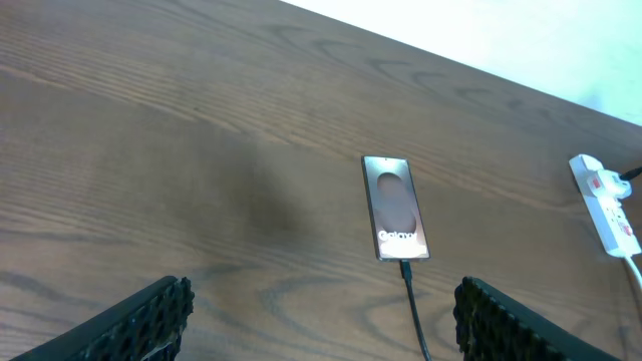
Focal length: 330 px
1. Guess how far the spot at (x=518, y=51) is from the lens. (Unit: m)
0.699 metres
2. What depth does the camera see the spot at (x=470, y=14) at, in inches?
25.2 inches
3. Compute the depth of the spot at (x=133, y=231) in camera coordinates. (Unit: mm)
355 millimetres
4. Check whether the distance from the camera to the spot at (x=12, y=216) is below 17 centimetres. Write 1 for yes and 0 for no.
0
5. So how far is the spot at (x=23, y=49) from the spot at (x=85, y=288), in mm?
338 millimetres
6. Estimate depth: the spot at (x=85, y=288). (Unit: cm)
31.6 centimetres
